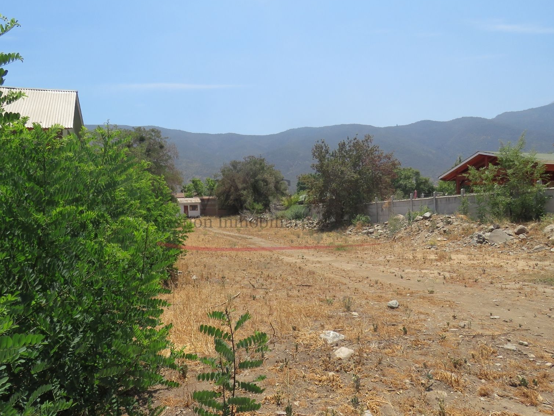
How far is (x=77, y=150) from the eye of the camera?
399 cm

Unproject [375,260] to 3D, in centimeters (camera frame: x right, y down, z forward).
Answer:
(353, 188, 1441)

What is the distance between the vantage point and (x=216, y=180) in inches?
1956

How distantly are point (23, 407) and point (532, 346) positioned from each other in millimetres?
5997

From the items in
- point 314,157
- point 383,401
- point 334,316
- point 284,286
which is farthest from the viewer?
point 314,157

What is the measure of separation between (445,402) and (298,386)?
147cm

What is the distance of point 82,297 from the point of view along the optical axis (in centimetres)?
235

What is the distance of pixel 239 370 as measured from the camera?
15.6 feet

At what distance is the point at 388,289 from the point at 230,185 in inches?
1499

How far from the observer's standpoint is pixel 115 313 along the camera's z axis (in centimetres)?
257

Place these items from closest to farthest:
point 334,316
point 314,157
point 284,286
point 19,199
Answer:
point 19,199 < point 334,316 < point 284,286 < point 314,157

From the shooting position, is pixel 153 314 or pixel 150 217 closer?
pixel 153 314

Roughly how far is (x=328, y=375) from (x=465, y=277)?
733cm

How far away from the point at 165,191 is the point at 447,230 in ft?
41.3

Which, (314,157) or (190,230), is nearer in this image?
(190,230)

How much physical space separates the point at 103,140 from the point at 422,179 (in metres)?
67.7

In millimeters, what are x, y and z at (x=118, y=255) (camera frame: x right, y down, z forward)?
(-985, 293, 2456)

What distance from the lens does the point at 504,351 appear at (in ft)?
17.5

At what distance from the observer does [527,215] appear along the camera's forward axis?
1639 cm

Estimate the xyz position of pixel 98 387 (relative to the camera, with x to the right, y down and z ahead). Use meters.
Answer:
(-1.22, 1.23, 2.70)

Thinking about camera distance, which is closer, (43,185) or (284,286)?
(43,185)

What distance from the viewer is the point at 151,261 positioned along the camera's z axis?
332 centimetres

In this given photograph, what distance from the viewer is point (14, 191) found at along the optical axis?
7.83 feet
